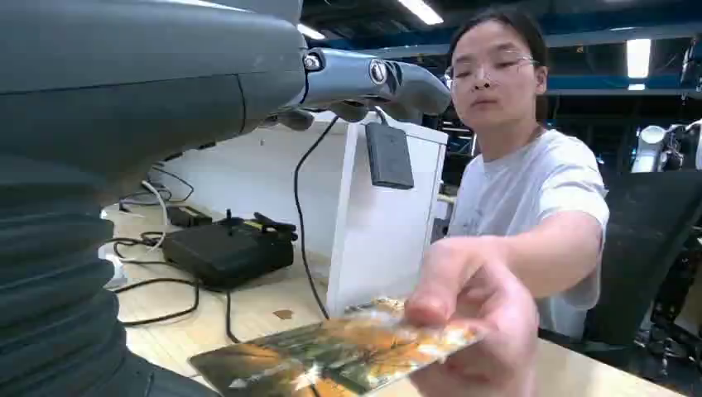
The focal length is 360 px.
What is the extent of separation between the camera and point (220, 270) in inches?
17.97

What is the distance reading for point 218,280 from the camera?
45.8 cm
